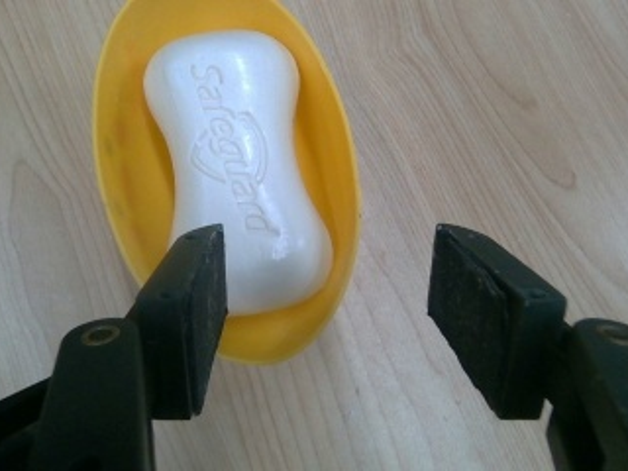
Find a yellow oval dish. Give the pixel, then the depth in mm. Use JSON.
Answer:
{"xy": [120, 185], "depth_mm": 132}

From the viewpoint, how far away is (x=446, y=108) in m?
0.199

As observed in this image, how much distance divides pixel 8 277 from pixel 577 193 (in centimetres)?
24.7

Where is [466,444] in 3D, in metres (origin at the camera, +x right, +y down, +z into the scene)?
(0.060, 0.083, 0.171)

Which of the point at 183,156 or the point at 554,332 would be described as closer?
the point at 554,332

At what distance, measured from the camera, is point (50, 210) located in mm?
171

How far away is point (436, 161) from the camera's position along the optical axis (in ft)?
0.636

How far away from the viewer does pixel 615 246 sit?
195mm

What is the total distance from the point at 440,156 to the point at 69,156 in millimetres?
162

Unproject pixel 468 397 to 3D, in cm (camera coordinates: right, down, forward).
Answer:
(6.2, 6.6, 17.5)

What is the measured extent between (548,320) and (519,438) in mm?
130

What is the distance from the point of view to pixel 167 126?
12.9cm

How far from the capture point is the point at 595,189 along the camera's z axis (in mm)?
199

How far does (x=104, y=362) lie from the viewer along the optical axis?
0.194ft

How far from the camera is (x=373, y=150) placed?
0.192 meters

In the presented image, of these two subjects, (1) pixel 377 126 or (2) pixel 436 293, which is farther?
(1) pixel 377 126

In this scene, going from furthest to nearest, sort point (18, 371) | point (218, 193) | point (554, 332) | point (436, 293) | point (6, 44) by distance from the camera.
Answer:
point (6, 44) > point (18, 371) > point (218, 193) > point (436, 293) > point (554, 332)

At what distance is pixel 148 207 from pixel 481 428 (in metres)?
0.153
